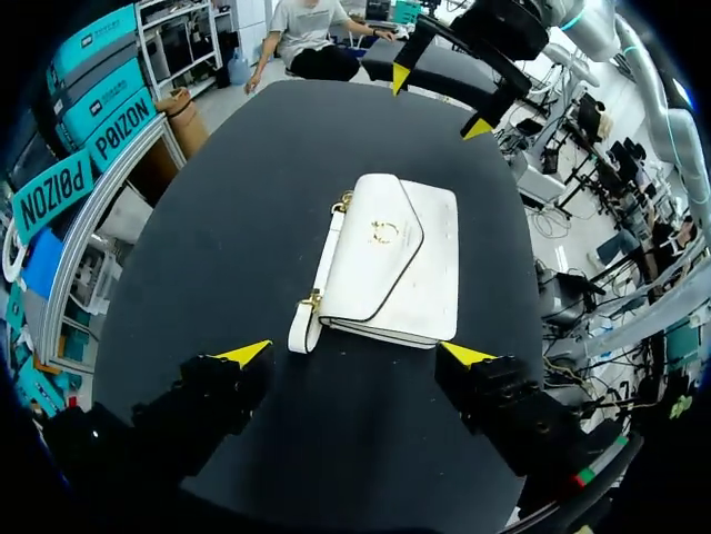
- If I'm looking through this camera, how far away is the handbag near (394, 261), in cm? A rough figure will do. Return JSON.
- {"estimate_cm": 23}
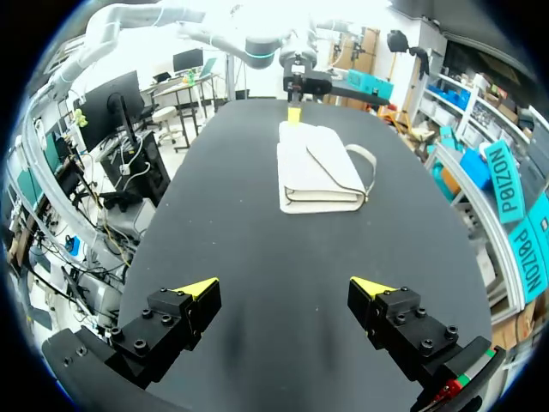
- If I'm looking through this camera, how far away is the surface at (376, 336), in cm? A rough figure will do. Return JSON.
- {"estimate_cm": 6}
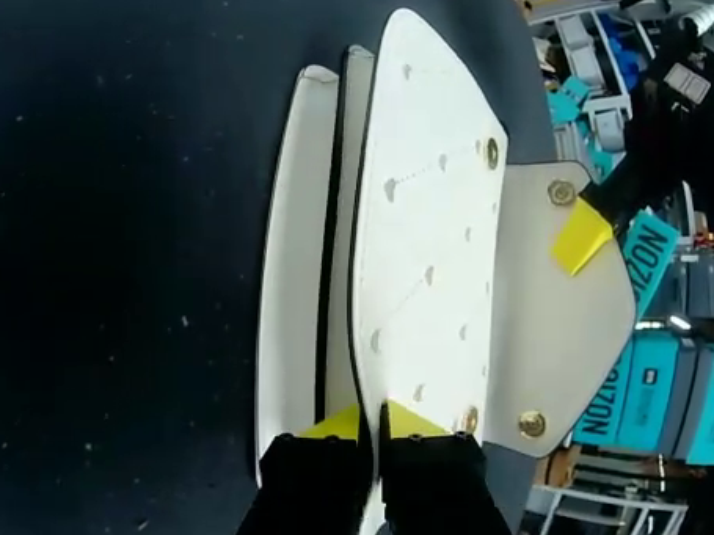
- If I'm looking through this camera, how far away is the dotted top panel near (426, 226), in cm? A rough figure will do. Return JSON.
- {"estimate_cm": 12}
